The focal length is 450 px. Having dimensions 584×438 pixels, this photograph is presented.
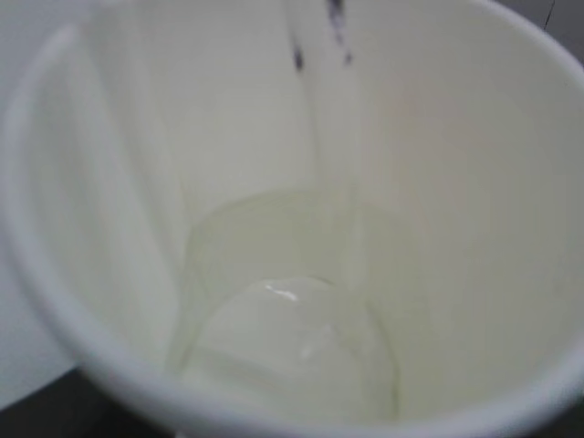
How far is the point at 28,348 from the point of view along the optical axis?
281mm

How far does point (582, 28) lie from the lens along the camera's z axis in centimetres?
57.7

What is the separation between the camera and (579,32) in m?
0.579

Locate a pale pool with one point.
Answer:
(292,347)
